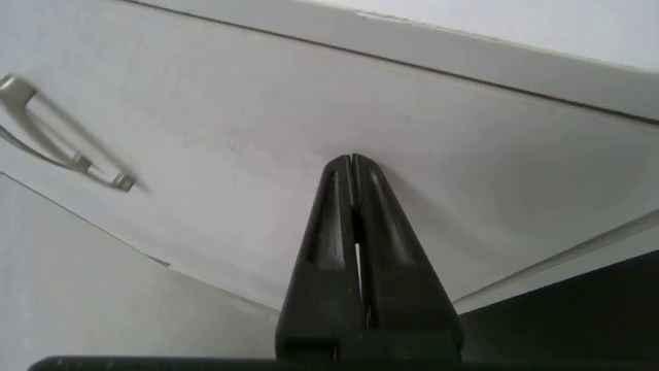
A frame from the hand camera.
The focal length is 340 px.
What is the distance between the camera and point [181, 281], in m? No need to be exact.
~0.90 m
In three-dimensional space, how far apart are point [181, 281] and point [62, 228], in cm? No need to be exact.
~38 cm
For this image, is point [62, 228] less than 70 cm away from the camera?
no
